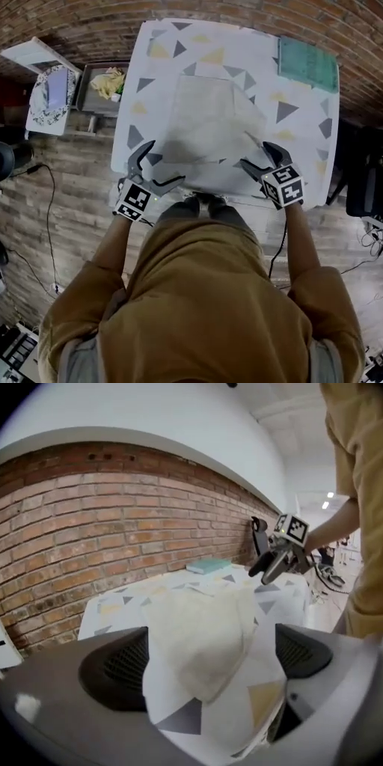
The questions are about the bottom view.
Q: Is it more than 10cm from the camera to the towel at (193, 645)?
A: Yep
